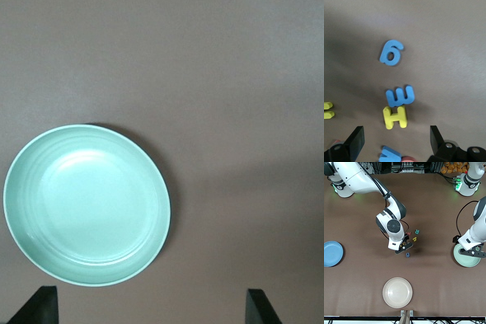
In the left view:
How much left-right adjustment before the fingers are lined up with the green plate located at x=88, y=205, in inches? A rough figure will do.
4in left, approximately.
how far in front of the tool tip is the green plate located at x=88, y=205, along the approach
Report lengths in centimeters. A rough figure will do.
Estimated 23cm.
